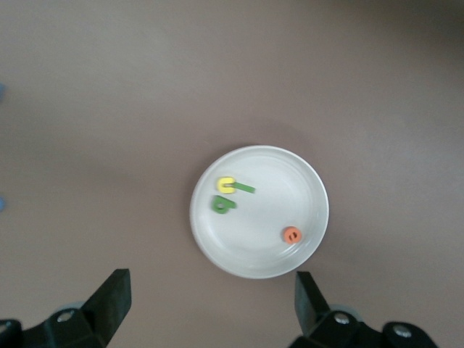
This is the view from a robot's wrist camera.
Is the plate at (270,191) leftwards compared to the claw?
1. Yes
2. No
2
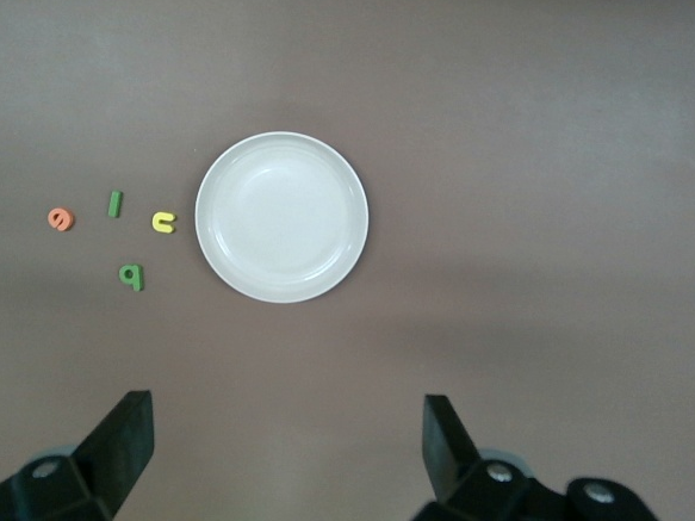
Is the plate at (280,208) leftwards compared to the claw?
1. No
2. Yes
2
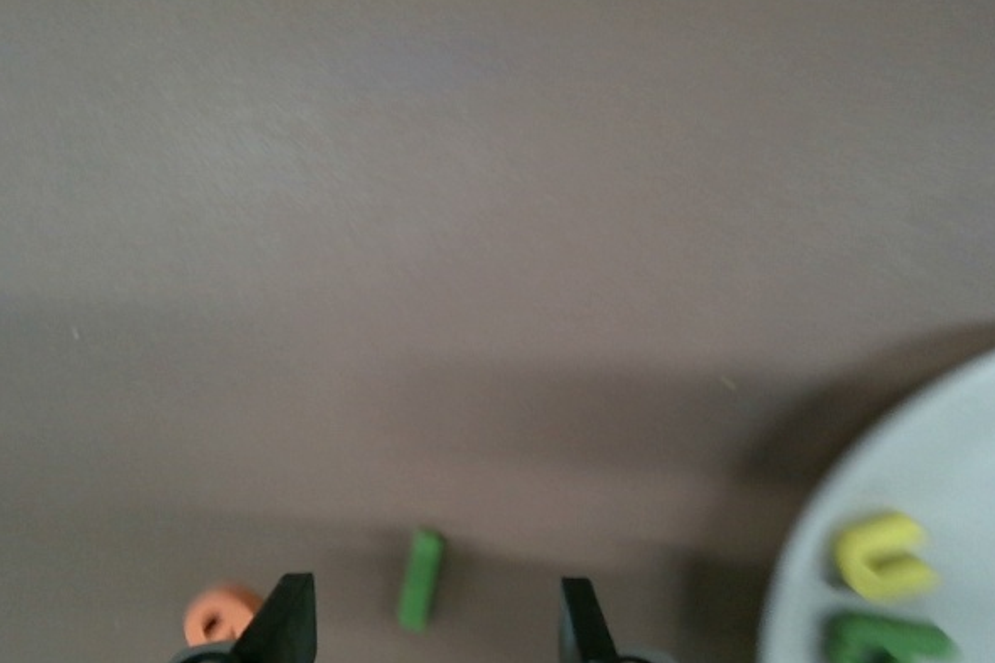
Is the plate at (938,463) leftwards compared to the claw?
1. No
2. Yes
1
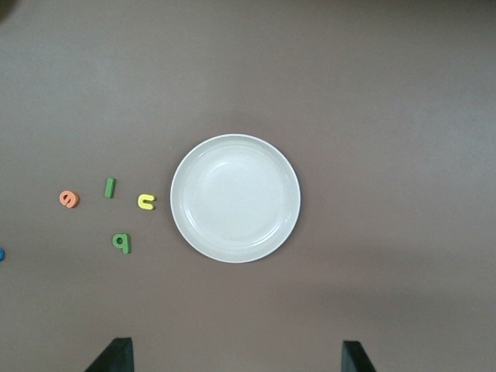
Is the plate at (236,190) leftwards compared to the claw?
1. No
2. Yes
2
